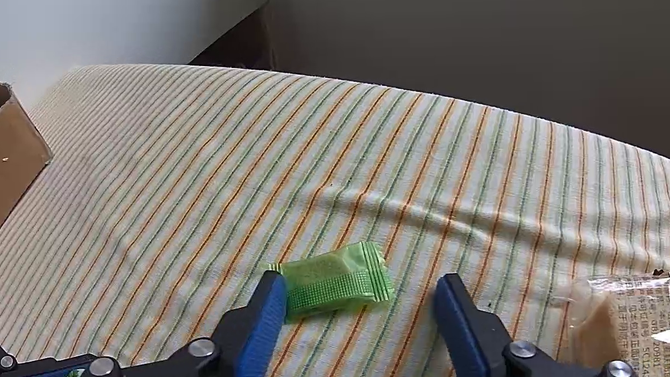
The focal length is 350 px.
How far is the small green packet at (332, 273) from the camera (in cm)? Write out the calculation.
True size ≈ 2.3 cm
Edges: (328, 252), (341, 312)
Size in pixels = √((341 − 328)² + (312 − 252)²) = 61 px
Depth = focal length × true size / size in pixels = 350 × 2.3 / 61 = 13.2 cm
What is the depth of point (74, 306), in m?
0.12
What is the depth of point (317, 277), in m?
0.12
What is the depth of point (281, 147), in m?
0.17
